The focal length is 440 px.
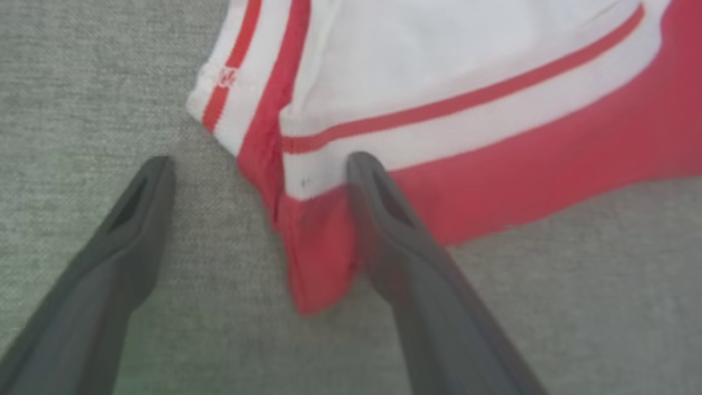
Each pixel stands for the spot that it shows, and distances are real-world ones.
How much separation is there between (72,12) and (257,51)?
49mm

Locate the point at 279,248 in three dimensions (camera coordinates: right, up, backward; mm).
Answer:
(-17, -12, -107)

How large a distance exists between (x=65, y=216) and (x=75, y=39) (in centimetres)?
4.5

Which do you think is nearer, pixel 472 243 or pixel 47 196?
pixel 47 196

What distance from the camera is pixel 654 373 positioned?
0.454 feet

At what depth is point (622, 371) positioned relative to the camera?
0.135 m

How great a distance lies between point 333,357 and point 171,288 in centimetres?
4.1

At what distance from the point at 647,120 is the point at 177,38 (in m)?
0.133

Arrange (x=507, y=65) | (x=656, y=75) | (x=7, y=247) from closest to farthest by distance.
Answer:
1. (x=7, y=247)
2. (x=507, y=65)
3. (x=656, y=75)

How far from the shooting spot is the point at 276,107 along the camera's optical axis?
0.342ft

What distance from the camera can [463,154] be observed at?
4.38 inches

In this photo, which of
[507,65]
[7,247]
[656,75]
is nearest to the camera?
[7,247]

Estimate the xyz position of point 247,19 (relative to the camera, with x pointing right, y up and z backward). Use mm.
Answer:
(-26, 47, -108)

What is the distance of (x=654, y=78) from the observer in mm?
134

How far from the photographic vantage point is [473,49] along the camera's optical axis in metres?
0.112

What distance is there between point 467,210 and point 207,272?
0.212 ft

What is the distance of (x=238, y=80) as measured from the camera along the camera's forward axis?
0.344 ft

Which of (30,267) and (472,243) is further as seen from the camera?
(472,243)

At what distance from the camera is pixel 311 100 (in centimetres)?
10.1

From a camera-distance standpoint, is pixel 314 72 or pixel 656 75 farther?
pixel 656 75

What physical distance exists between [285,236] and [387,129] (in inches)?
1.38

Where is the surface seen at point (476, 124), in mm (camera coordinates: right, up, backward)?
(31, 18, -112)

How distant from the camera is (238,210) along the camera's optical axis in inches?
4.13
